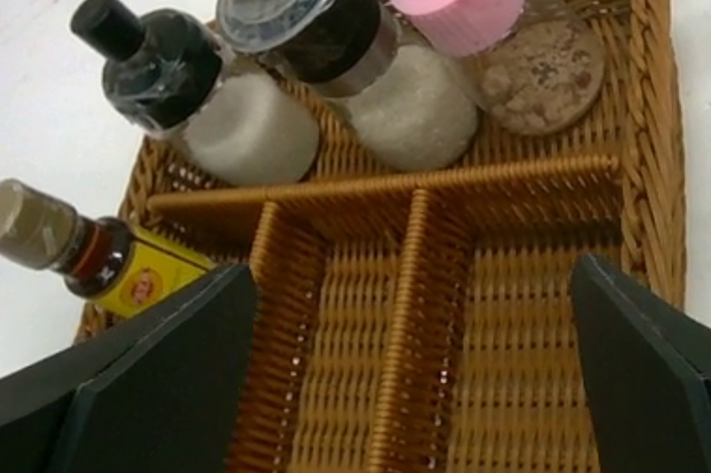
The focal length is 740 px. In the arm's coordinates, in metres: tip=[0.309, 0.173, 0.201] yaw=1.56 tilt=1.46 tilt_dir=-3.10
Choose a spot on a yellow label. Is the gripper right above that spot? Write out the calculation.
Yellow label: at (160, 267)
Where the gripper would land: (644, 452)
Gap right in the picture ≈ -0.176 m
Gap up in the picture ≈ 0.079 m
Picture right, in the arm's axes = (cos(yaw), sin(yaw)) = (cos(1.56), sin(1.56)) = (0.011, 1.000)
Picture up, in the arm's axes = (-sin(yaw), cos(yaw)) = (-1.000, 0.011)
Move = gap right × picture right + gap up × picture up = -0.176 × (0.011, 1.000) + 0.079 × (-1.000, 0.011) = (-0.081, -0.175) m
New position = tip + move = (0.309, 0.173) + (-0.081, -0.175) = (0.228, -0.002) m
Length of the move = √((-0.081)² + (-0.175)²) = 0.193 m
Lined up (within 0.02 m)? 0.193 ≥ 0.02, so no
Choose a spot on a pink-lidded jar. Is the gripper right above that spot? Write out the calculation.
Pink-lidded jar: at (531, 59)
Where the gripper would land: (644, 452)
Gap right in the picture ≈ -0.006 m
Gap up in the picture ≈ 0.147 m
Picture right, in the arm's axes = (cos(yaw), sin(yaw)) = (cos(1.56), sin(1.56)) = (0.011, 1.000)
Picture up, in the arm's axes = (-sin(yaw), cos(yaw)) = (-1.000, 0.011)
Move = gap right × picture right + gap up × picture up = -0.006 × (0.011, 1.000) + 0.147 × (-1.000, 0.011) = (-0.147, -0.004) m
New position = tip + move = (0.309, 0.173) + (-0.147, -0.004) = (0.162, 0.169) m
Length of the move = √((-0.147)² + (-0.004)²) = 0.147 m
Lined up (within 0.02 m)? 0.147 ≥ 0.02, so no
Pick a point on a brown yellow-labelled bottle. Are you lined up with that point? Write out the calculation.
Brown yellow-labelled bottle: at (115, 265)
Where the gripper would land: (644, 452)
Gap right in the picture ≈ -0.178 m
Gap up in the picture ≈ 0.072 m
Picture right, in the arm's axes = (cos(yaw), sin(yaw)) = (cos(1.56), sin(1.56)) = (0.011, 1.000)
Picture up, in the arm's axes = (-sin(yaw), cos(yaw)) = (-1.000, 0.011)
Move = gap right × picture right + gap up × picture up = -0.178 × (0.011, 1.000) + 0.072 × (-1.000, 0.011) = (-0.074, -0.177) m
New position = tip + move = (0.309, 0.173) + (-0.074, -0.177) = (0.235, -0.004) m
Length of the move = √((-0.074)² + (-0.177)²) = 0.192 m
Lined up (within 0.02 m)? 0.192 ≥ 0.02, so no
